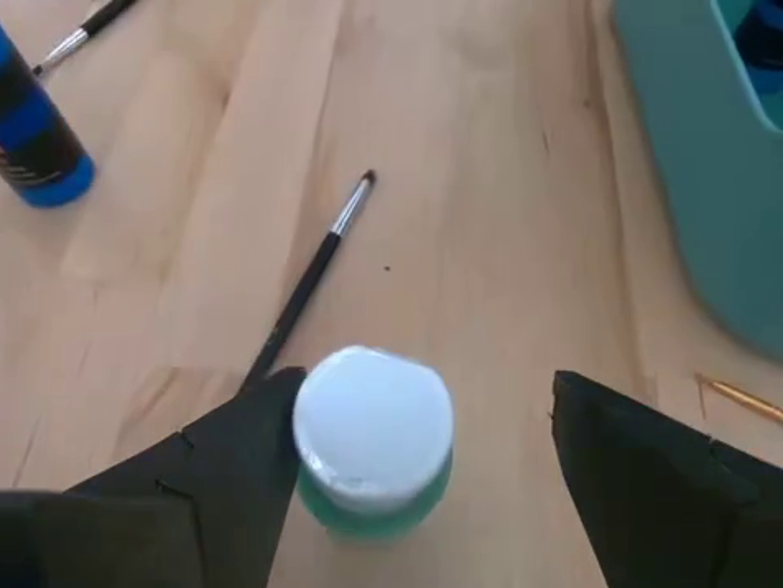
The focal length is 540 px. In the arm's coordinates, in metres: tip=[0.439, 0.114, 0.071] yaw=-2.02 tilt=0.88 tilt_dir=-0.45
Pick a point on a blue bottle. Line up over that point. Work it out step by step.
Blue bottle: pixel (7, 114)
Where the gripper would land: (438, 390)
Error right in the picture ≈ -0.146 m
Error up in the picture ≈ 0.113 m
Picture right, in the arm's axes = (cos(yaw), sin(yaw)) = (cos(-2.02), sin(-2.02)) = (-0.434, -0.901)
Picture up, in the arm's axes = (-sin(yaw), cos(yaw)) = (0.901, -0.434)
Move = error right × picture right + error up × picture up = -0.146 × (-0.434, -0.901) + 0.113 × (0.901, -0.434) = (0.165, 0.083) m
New position = tip + move = (0.439, 0.114) + (0.165, 0.083) = (0.604, 0.197) m
Distance to move = √(0.165² + 0.083²) = 0.185 m
Lined up before the move (within 0.02 m)? 0.185 ≥ 0.02, so no
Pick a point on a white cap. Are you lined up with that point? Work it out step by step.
White cap: pixel (370, 432)
Where the gripper would land: (438, 390)
Error right in the picture ≈ -0.014 m
Error up in the picture ≈ -0.013 m
Picture right, in the arm's axes = (cos(yaw), sin(yaw)) = (cos(-2.02), sin(-2.02)) = (-0.434, -0.901)
Picture up, in the arm's axes = (-sin(yaw), cos(yaw)) = (0.901, -0.434)
Move = error right × picture right + error up × picture up = -0.014 × (-0.434, -0.901) + (-0.013) × (0.901, -0.434) = (-0.006, 0.018) m
New position = tip + move = (0.439, 0.114) + (-0.006, 0.018) = (0.433, 0.132) m
Distance to move = √((-0.006)² + 0.018²) = 0.019 m
Lined up (within 0.02 m)? 0.019 < 0.02, so yes
